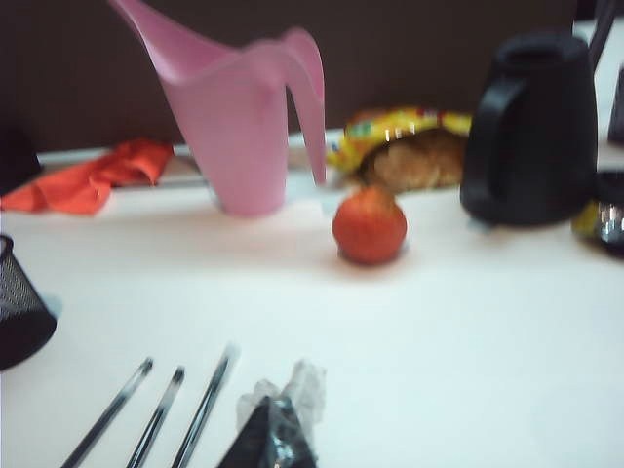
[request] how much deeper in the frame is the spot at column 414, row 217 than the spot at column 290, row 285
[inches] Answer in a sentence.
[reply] That's about 2.8in.
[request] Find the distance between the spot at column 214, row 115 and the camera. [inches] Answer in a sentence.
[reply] The spot at column 214, row 115 sits about 18.4in away.
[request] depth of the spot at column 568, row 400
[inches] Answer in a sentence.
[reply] It's 11.7in away.
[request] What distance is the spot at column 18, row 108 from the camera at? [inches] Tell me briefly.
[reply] Estimated at 31.1in.
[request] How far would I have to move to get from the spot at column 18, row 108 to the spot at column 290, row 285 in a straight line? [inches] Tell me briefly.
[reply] roughly 26.4in
